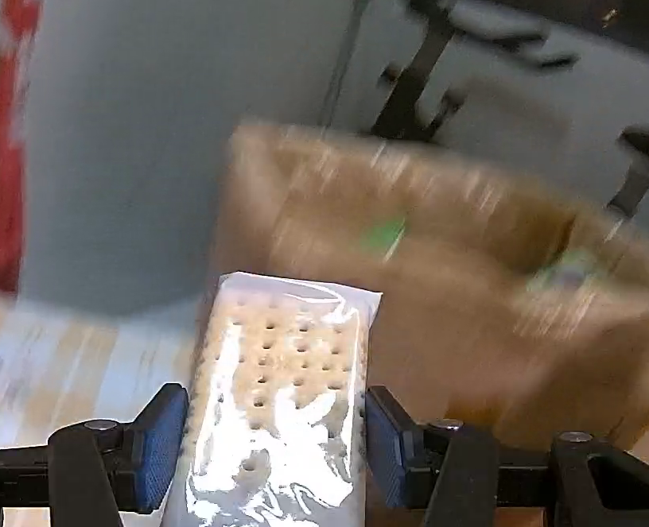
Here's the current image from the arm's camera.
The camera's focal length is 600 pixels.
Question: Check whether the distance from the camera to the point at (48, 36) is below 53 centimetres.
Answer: no

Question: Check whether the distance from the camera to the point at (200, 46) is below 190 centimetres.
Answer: yes

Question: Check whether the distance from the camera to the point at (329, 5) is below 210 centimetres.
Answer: yes

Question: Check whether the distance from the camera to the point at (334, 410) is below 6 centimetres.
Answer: no

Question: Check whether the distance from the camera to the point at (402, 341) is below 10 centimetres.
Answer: no

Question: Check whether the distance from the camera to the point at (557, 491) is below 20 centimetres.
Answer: yes

